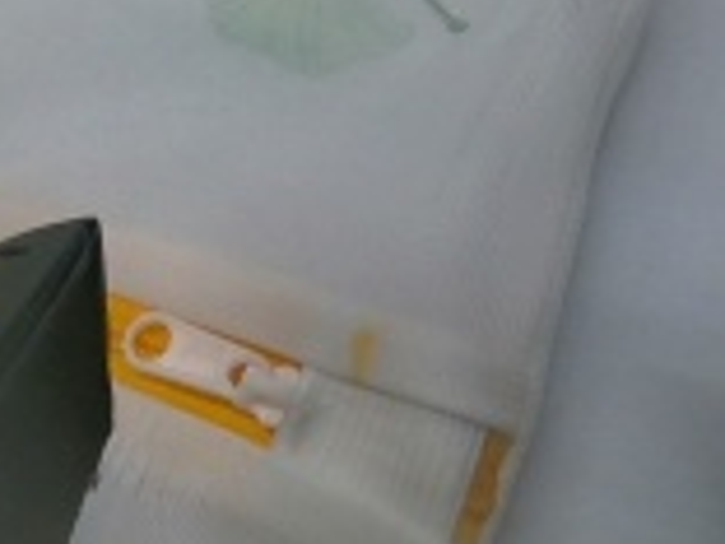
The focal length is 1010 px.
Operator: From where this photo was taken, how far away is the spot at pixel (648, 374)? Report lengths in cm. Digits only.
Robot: 13.2
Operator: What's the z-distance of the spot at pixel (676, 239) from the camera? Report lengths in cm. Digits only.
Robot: 13.8
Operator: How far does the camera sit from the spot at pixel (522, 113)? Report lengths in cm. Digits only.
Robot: 14.8
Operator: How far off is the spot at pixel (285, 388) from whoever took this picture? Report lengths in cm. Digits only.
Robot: 12.4
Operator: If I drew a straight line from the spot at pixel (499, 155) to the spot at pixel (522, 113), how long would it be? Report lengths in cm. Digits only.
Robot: 0.8
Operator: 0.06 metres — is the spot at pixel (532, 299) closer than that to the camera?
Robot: no
